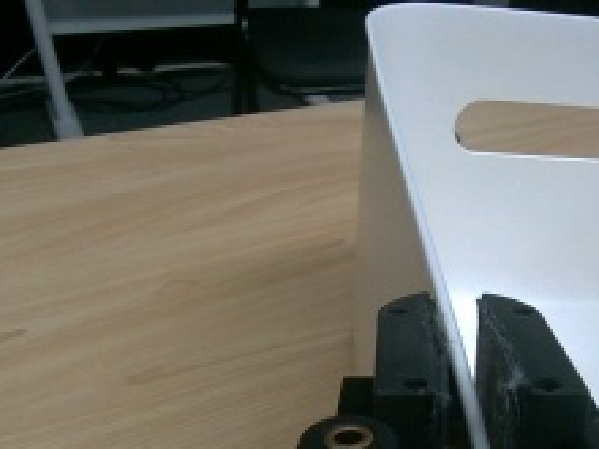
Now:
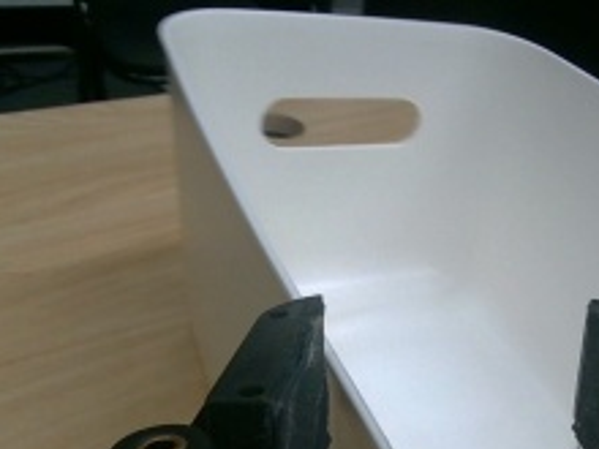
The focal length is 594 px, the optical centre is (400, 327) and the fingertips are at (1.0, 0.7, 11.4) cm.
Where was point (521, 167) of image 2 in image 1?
out of view
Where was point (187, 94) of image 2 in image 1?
[382, 92]
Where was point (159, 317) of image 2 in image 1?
[320, 331]
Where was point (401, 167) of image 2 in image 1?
[598, 185]
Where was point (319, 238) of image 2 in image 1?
[494, 255]
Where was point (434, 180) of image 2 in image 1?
out of view
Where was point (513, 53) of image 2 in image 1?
out of view
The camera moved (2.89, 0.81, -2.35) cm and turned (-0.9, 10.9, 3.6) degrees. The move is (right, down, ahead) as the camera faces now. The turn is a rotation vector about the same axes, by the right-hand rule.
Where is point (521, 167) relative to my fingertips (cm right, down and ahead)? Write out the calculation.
In image 1: out of view, so can't triangulate
Estimated depth ≈ 32.0 cm
Right of the camera = (x - centre x) * depth / focal length = (521 - 400) * 32.0 / 594 = 6.5 cm
Down from the camera = (y - centre y) * depth / focal length = (167 - 327) * 32.0 / 594 = -8.6 cm
From the fingertips = (right, down, depth) - fingertips = (6.5, -8.6, 32.0) - (1.0, 0.7, 11.4) = (5.5, -9.3, 20.6) cm
If I closed now, would that point be between the fingertips? no
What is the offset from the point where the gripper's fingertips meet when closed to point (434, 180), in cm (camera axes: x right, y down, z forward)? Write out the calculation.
In image 1: out of view, so can't triangulate
Estimated depth ≈ 33.3 cm
Right of the camera = (x - centre x) * depth / focal length = (434 - 400) * 33.3 / 594 = 1.9 cm
Down from the camera = (y - centre y) * depth / focal length = (180 - 327) * 33.3 / 594 = -8.2 cm
From the fingertips = (right, down, depth) - fingertips = (1.9, -8.2, 33.3) - (1.0, 0.7, 11.4) = (0.9, -8.9, 21.9) cm
If I closed now, would that point be between the fingertips? no
